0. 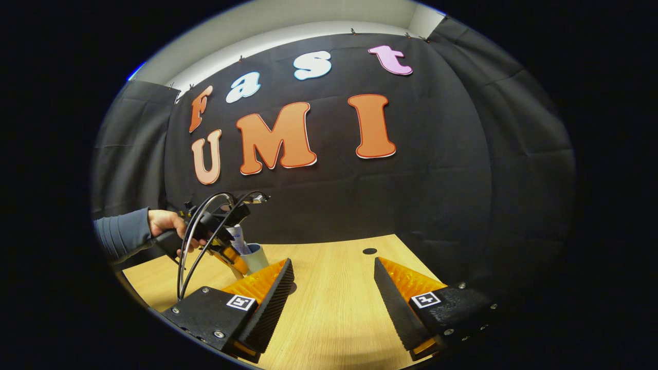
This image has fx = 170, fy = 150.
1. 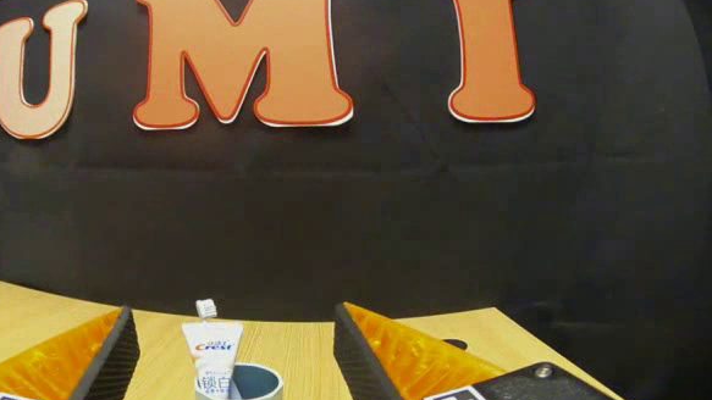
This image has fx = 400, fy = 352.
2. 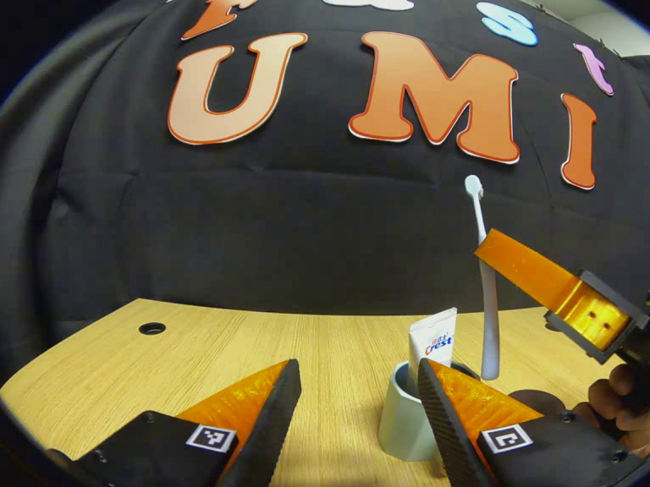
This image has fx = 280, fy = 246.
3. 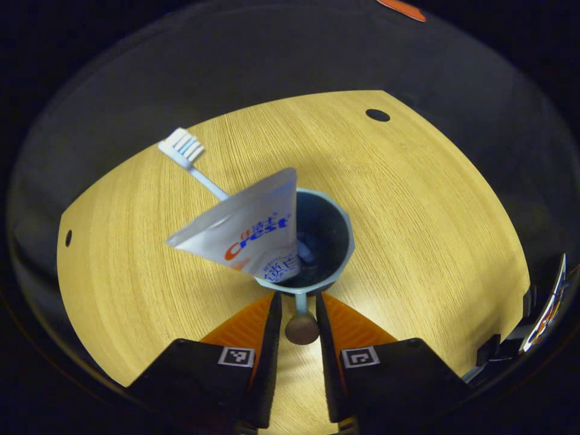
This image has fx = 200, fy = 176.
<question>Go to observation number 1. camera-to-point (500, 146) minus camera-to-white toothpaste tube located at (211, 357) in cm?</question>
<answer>About 32.2 cm.</answer>
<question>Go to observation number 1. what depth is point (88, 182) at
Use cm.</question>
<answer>About 59.9 cm.</answer>
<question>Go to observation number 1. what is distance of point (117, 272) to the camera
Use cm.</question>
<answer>About 63.1 cm.</answer>
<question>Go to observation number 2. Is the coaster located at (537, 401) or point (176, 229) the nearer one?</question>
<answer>The coaster located at (537, 401).</answer>
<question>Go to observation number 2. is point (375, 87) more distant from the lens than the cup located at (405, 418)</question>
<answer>Yep.</answer>
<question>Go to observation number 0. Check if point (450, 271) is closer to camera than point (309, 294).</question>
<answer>Nope.</answer>
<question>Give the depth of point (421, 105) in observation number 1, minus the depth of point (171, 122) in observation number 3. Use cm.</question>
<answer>28.3 cm.</answer>
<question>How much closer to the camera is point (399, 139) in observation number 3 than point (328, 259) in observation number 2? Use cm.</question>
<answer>19.8 cm.</answer>
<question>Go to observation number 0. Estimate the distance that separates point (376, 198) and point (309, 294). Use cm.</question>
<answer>About 46.1 cm.</answer>
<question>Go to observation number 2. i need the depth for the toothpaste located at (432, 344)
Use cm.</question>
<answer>About 16.6 cm.</answer>
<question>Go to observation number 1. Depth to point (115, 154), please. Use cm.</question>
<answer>About 59.0 cm.</answer>
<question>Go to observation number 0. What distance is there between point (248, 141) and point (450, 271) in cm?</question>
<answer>About 124.4 cm.</answer>
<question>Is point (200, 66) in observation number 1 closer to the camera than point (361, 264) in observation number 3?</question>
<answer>Nope.</answer>
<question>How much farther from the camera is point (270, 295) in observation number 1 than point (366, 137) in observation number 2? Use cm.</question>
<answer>15.6 cm.</answer>
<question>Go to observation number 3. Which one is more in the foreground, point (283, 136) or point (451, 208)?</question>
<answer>Point (451, 208).</answer>
